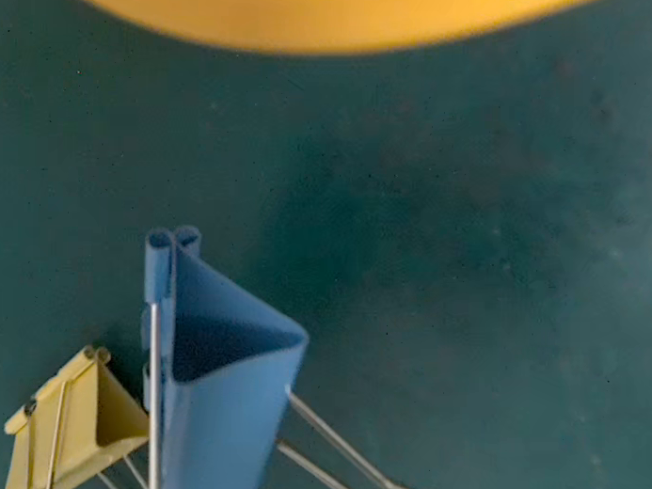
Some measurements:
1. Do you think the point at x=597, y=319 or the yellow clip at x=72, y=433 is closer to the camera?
The point at x=597, y=319 is closest.
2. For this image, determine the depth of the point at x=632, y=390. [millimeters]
The point at x=632, y=390 sits about 125 millimeters away.
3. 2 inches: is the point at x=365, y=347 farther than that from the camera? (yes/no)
yes
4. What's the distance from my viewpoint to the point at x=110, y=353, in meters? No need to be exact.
0.16 meters, roughly.
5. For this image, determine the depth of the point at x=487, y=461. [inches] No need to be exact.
The point at x=487, y=461 sits about 5 inches away.
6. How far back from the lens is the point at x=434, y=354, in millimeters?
About 134 millimeters from the camera.
